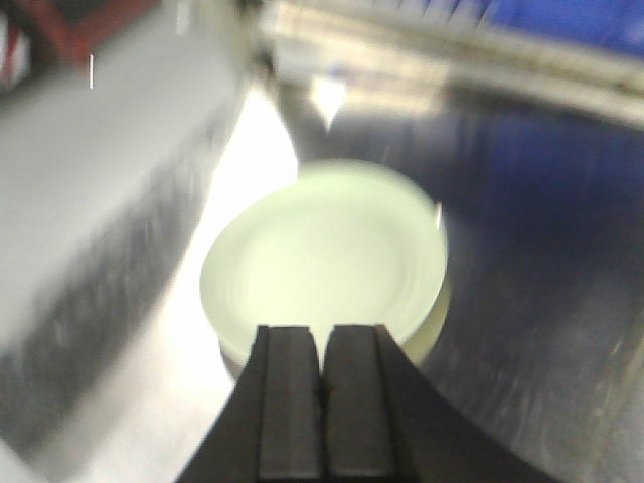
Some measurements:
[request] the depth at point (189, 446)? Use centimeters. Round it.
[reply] 38cm.
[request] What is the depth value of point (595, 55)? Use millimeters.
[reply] 512mm.
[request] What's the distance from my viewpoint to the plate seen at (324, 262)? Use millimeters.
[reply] 462mm.
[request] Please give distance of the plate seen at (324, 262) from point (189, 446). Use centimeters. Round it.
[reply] 19cm.
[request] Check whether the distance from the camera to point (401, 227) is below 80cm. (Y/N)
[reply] Y.
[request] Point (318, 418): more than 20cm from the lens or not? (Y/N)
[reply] N.
